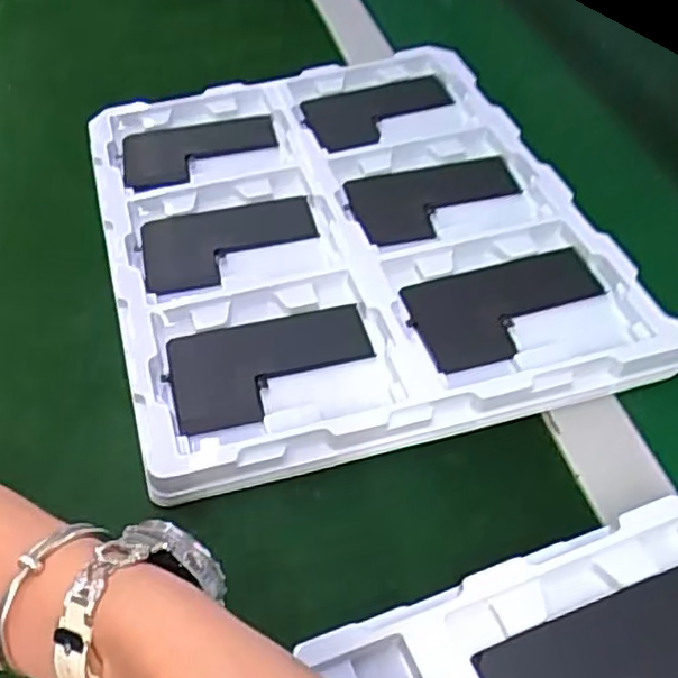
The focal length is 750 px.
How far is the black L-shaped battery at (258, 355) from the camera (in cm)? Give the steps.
Endpoints: (170, 389), (373, 348)
Actual size ≈ 10.8 cm
Size in the image = √((373 − 170)² + (389 − 348)²) = 207 px
Depth = focal length × actual size / size in the image = 750 × 10.8 / 207 = 39.1 cm
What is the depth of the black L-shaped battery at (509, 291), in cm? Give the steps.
Endpoints: (416, 331), (601, 286)
Actual size ≈ 10.4 cm
Size in the image = √((601 − 416)² + (331 − 286)²) = 190 px
Depth = focal length × actual size / size in the image = 750 × 10.4 / 190 = 41.1 cm
